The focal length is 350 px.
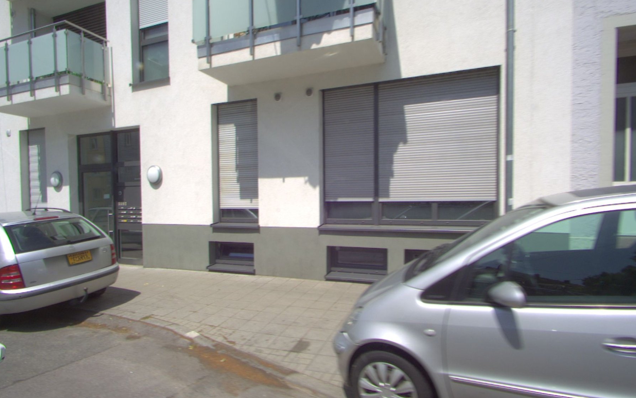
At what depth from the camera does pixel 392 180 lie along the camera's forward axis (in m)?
5.98

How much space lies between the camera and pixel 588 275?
10.0 ft

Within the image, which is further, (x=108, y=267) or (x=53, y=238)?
(x=53, y=238)

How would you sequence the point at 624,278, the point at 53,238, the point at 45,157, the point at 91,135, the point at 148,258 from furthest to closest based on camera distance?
the point at 45,157 > the point at 91,135 > the point at 148,258 > the point at 53,238 > the point at 624,278

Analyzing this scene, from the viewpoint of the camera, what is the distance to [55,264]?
14.8 ft

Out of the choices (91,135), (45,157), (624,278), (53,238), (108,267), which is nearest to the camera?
(624,278)

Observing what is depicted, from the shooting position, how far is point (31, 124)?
9.26 metres

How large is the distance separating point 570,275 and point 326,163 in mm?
4153

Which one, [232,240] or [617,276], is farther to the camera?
[232,240]

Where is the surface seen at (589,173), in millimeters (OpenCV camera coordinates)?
(3753, -331, 4879)

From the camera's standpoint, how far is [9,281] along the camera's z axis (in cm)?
418

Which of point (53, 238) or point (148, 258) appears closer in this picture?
point (53, 238)

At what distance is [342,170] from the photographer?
20.7 feet

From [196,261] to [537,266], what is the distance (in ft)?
20.1

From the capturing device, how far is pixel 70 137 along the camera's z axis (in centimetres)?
871

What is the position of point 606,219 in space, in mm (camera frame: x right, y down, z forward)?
(1633, 110, 1988)

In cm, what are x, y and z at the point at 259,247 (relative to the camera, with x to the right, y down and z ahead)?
(-114, 90, 668)

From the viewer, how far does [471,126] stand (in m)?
5.53

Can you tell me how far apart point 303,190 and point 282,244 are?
41.6 inches

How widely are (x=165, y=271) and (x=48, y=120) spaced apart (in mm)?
5352

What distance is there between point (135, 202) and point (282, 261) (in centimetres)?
412

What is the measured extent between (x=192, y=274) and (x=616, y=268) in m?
6.55

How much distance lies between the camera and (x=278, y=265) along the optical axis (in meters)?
6.52
